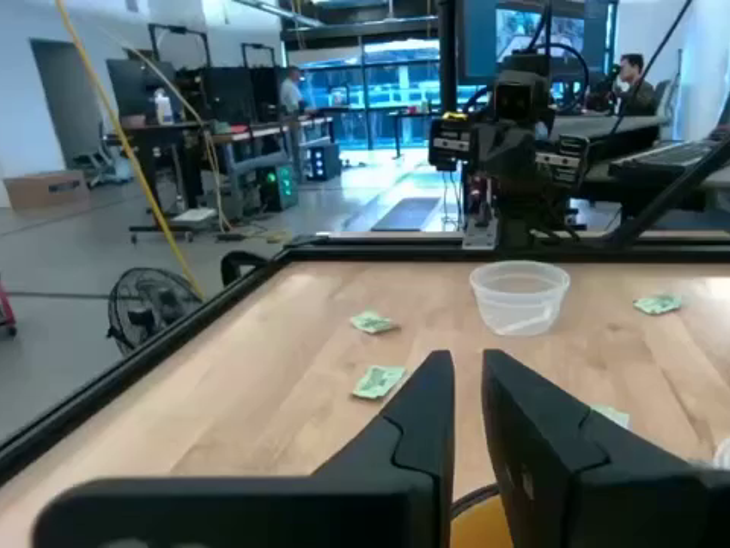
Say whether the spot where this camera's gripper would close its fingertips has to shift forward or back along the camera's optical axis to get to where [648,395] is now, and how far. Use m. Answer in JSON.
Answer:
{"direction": "forward", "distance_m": 0.271}

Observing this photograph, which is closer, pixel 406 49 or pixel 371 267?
pixel 371 267

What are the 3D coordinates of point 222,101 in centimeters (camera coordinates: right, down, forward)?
(-125.5, -154.2, 456.4)

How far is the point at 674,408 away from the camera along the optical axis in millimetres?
358

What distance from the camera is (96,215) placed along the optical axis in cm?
546.3

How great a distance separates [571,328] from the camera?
502mm

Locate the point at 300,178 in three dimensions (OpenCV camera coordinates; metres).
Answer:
(-0.646, -0.974, 5.170)

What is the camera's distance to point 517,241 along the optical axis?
73.2cm

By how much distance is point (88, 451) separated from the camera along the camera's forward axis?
394 millimetres

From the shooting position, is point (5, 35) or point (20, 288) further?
point (5, 35)

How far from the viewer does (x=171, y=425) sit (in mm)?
414

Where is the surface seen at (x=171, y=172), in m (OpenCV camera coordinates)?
(-1.704, -0.897, 4.579)

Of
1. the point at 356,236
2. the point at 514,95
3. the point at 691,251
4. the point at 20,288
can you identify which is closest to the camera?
the point at 514,95

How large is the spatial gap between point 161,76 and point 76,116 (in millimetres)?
2046

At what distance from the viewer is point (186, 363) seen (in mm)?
516

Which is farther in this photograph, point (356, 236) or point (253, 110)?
point (253, 110)

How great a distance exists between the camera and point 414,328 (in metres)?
0.541

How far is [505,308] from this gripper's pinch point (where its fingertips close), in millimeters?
391

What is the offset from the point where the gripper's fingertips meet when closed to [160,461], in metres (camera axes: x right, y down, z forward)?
(-0.169, 0.116, 0.264)

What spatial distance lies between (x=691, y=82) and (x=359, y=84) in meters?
2.988

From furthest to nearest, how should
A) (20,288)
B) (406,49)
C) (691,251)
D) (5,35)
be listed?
(5,35), (406,49), (20,288), (691,251)

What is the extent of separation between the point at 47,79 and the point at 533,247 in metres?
6.257

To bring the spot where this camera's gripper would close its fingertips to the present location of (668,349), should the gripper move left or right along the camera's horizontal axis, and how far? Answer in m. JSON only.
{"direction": "right", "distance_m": 0.269}

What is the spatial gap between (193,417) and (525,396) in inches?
15.55

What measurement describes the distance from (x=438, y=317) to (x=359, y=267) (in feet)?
0.719

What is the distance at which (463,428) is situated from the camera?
367 mm

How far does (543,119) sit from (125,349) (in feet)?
5.732
